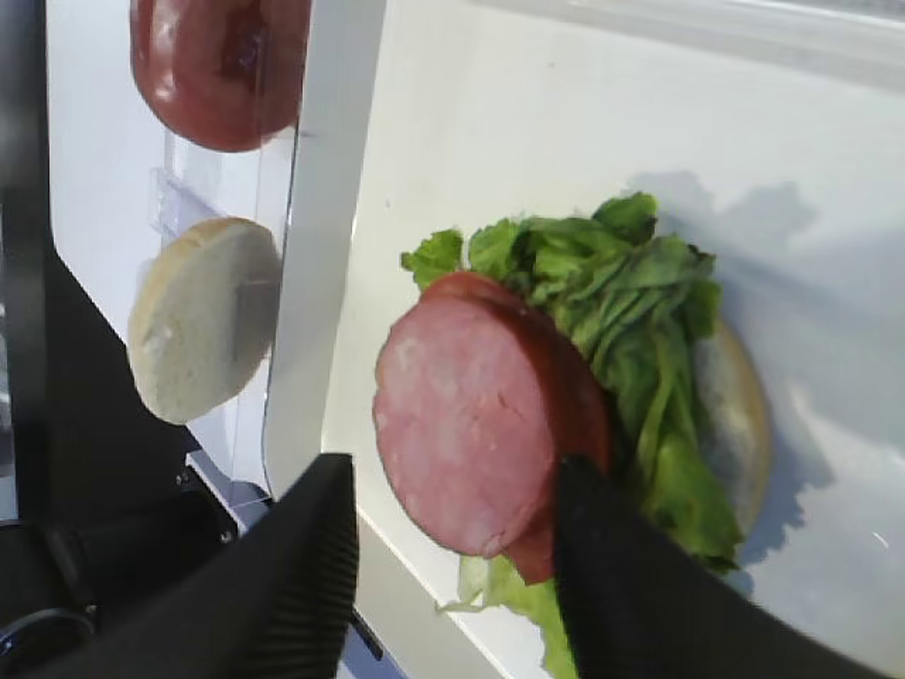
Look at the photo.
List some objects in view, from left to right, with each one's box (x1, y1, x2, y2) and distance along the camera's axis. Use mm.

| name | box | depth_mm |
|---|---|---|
| white tray | [47, 0, 296, 488] | 485 |
| round bread slice | [127, 218, 280, 424] | 265 |
| red sausage | [130, 0, 310, 151] | 251 |
| white tray | [264, 0, 905, 679] | 151 |
| pink ham slice | [373, 296, 557, 557] | 159 |
| green lettuce | [403, 194, 742, 573] | 139 |
| green lettuce | [440, 556, 578, 679] | 211 |
| round bread slice | [694, 321, 772, 535] | 149 |

